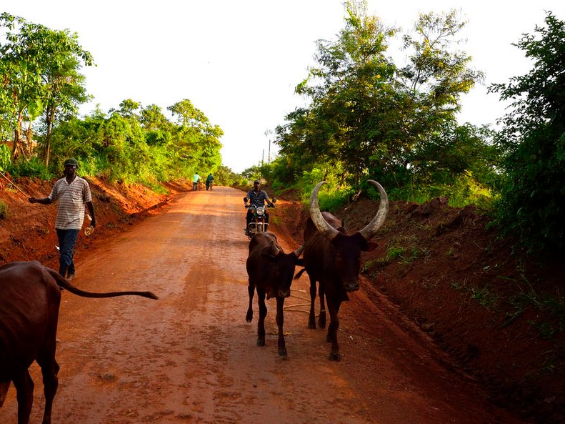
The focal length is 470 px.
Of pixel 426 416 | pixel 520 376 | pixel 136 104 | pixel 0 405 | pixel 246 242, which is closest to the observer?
pixel 0 405

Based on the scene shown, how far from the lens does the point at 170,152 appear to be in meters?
34.8

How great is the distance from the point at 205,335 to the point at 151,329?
71 centimetres

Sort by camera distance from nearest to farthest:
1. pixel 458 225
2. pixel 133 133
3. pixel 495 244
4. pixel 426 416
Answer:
pixel 426 416, pixel 495 244, pixel 458 225, pixel 133 133

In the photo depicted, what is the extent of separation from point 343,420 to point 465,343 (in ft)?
10.4

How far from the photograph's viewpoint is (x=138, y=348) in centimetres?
534

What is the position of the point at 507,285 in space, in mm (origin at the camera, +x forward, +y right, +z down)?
(7128, 3429, 1121)

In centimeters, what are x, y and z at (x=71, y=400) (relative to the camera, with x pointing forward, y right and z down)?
(408, -186, 166)

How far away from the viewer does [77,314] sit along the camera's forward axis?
634 centimetres

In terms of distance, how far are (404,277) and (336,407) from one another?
5719mm

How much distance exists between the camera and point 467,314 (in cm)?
715

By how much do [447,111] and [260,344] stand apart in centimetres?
1413

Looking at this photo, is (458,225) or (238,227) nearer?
(458,225)

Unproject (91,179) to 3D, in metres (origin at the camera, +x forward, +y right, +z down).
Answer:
(19.70, -8.10, -1.37)

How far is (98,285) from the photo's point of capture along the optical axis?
25.7 ft

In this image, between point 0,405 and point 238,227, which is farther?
point 238,227

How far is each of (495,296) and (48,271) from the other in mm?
6100

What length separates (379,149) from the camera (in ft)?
52.9

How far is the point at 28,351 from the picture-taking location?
339cm

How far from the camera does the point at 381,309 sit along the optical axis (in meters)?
8.34

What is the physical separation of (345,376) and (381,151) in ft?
39.3

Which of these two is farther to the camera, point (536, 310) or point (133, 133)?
point (133, 133)

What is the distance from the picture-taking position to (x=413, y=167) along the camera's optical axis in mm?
16093
